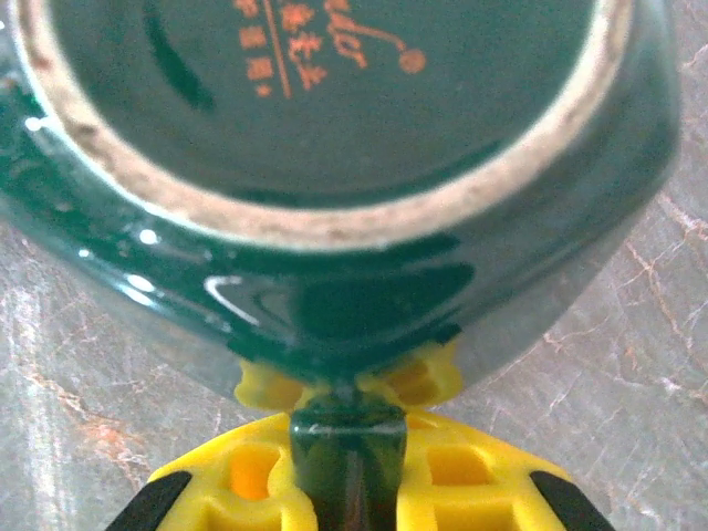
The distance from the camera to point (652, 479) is 13 centimeters.
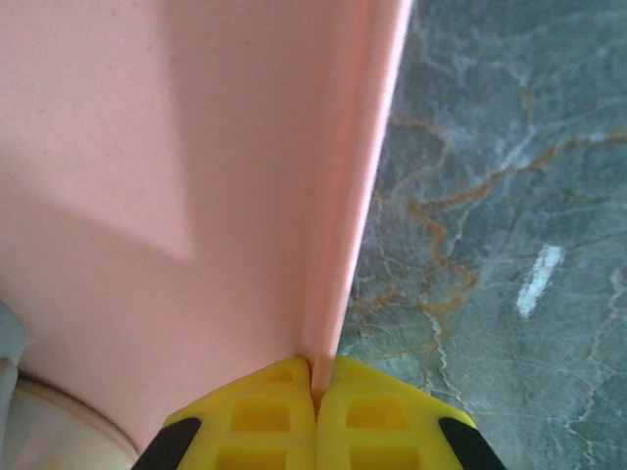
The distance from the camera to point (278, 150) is 6 centimeters.
